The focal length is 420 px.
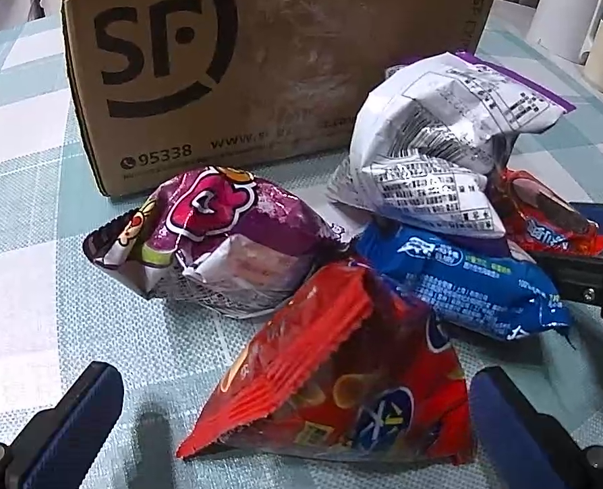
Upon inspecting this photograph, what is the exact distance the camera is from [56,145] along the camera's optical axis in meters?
0.244

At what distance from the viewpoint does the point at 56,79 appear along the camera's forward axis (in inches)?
11.92

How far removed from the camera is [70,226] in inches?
7.91

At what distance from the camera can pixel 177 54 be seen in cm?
16.6

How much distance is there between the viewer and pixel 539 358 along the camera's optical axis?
0.178 meters

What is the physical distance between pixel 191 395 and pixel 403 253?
0.102m

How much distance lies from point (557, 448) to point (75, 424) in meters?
0.108

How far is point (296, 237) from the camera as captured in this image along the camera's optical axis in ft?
0.435

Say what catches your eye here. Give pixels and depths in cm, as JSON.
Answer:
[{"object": "brown cardboard box", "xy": [266, 47], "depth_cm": 18.4}, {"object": "red triangular snack bag", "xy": [340, 384], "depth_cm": 11.0}]

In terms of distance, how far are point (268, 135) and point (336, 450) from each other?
0.170m

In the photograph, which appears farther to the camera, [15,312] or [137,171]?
[137,171]

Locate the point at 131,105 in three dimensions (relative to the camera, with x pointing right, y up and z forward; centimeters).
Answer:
(-7.9, 6.5, 17.5)

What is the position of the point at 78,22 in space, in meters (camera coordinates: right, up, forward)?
(-0.090, 0.090, 0.133)

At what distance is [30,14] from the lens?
1200mm

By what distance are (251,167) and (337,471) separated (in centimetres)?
17.2

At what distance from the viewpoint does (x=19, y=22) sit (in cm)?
120.3

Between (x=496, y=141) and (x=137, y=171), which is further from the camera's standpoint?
(x=137, y=171)

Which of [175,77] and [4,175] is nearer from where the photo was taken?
[175,77]
